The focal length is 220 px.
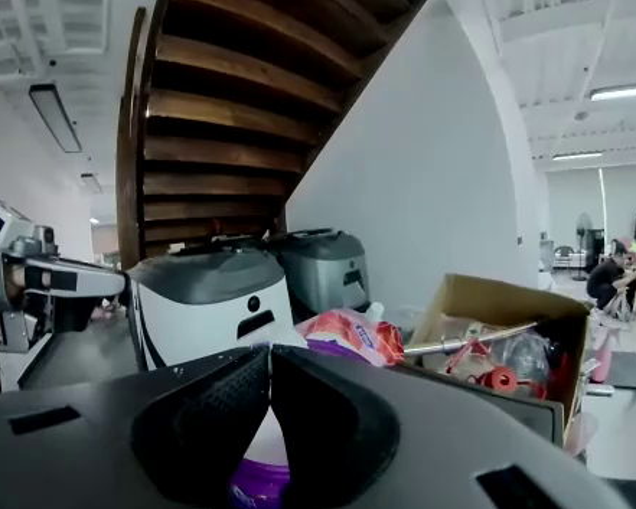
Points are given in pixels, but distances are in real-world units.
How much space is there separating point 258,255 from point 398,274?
995 millimetres

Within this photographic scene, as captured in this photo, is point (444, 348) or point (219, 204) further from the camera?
point (219, 204)

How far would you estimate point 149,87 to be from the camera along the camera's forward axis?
23.89 inches

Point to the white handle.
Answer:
(264,436)

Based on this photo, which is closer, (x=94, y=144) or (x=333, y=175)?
(x=333, y=175)

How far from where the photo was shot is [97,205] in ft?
9.803

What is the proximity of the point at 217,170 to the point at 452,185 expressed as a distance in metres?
1.512

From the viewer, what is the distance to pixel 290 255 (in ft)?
3.771

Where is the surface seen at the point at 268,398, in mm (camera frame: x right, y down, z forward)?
(-23, 77, 103)

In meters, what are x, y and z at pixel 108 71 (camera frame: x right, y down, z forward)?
(-1.337, -1.253, 0.734)

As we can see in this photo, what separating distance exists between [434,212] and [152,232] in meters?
2.018

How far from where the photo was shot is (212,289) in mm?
554

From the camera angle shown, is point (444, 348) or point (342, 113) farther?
point (342, 113)

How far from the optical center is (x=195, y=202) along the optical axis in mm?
1508

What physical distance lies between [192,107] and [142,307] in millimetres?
1006

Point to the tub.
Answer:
(250, 490)

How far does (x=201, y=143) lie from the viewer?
1109 millimetres

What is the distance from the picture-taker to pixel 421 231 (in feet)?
4.141

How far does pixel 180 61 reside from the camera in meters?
0.607
